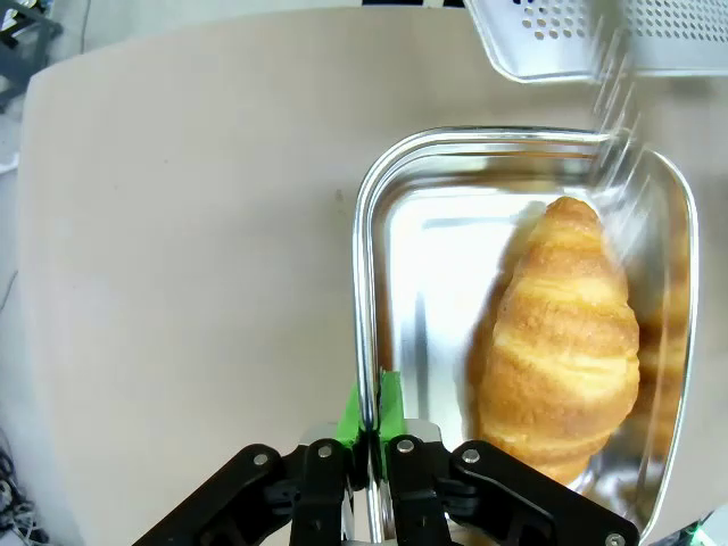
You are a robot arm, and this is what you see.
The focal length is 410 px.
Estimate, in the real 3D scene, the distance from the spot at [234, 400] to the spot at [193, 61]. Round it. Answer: About 29 centimeters
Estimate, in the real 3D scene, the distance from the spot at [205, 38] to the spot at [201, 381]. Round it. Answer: About 30 centimeters
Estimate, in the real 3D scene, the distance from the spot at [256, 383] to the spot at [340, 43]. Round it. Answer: About 29 centimeters
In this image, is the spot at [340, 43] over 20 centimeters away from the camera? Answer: Yes
